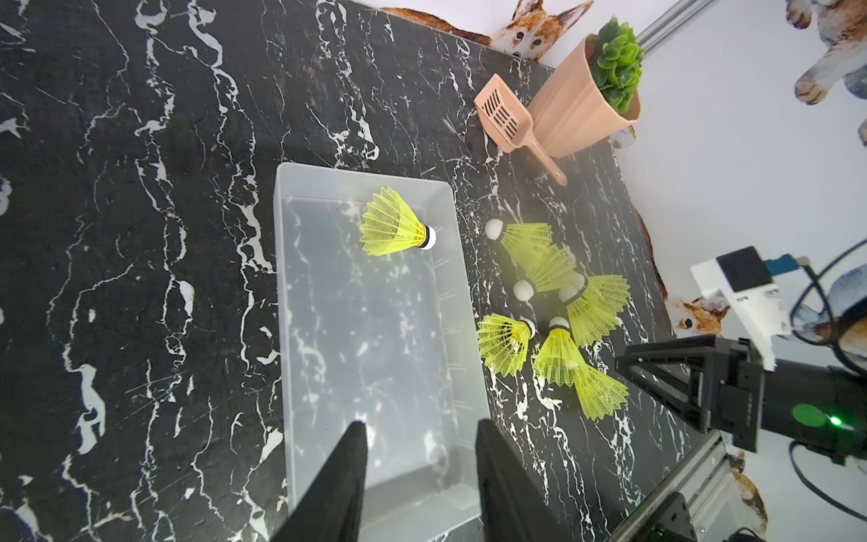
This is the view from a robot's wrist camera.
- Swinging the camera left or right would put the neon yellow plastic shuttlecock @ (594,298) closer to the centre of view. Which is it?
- right
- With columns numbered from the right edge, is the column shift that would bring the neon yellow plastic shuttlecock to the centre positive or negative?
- positive
